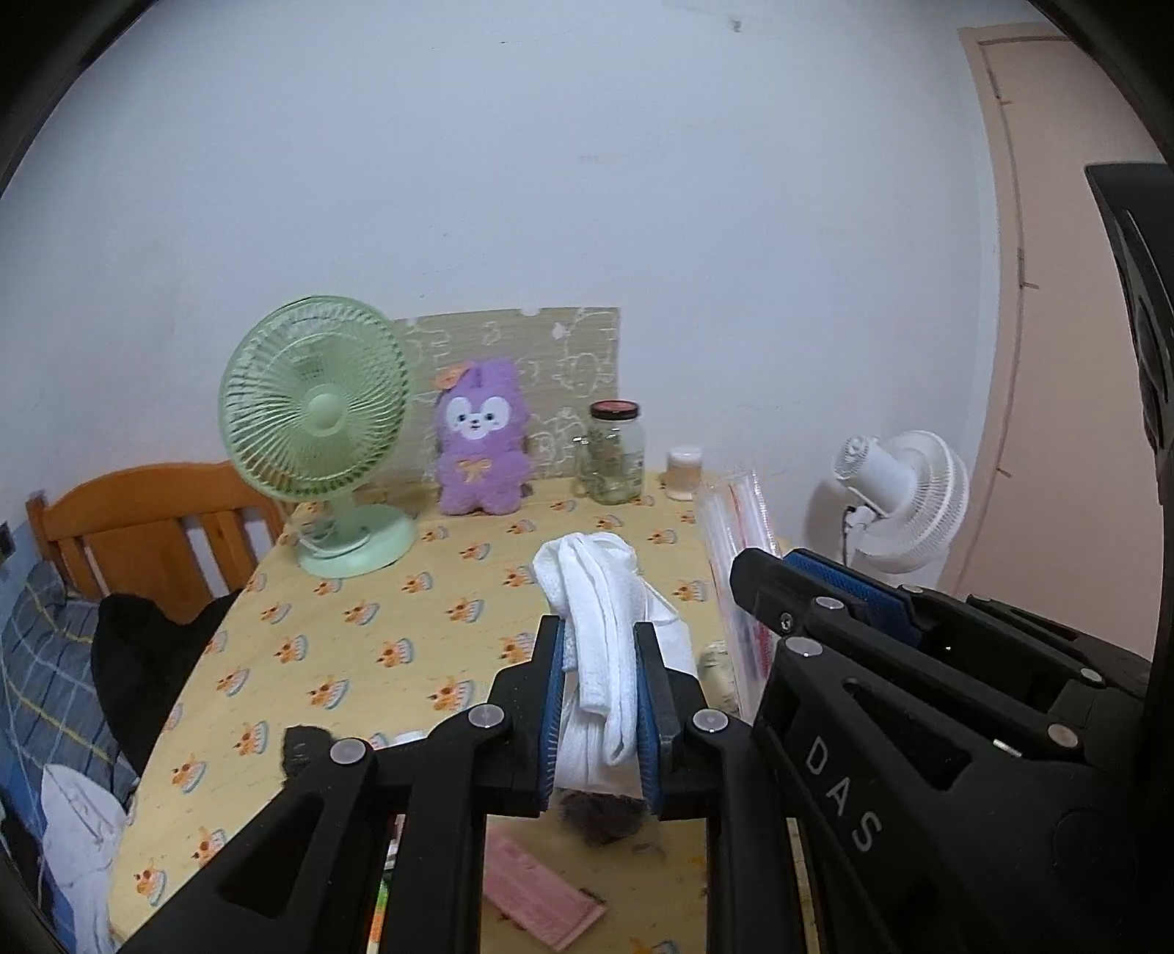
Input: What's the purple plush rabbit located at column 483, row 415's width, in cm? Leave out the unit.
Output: 12.4
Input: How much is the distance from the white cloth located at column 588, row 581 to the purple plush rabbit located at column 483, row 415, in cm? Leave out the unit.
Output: 54.6
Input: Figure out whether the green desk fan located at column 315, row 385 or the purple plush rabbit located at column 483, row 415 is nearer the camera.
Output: green desk fan
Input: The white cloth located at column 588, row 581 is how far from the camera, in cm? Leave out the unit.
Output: 11.3
